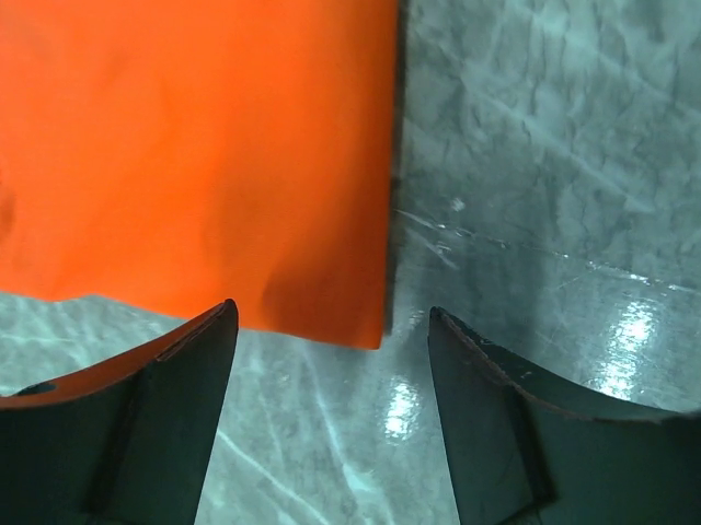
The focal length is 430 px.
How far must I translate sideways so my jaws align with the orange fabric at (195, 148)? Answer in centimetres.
6.1cm to the left.
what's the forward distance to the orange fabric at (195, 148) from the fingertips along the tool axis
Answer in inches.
Roughly 2.9in.
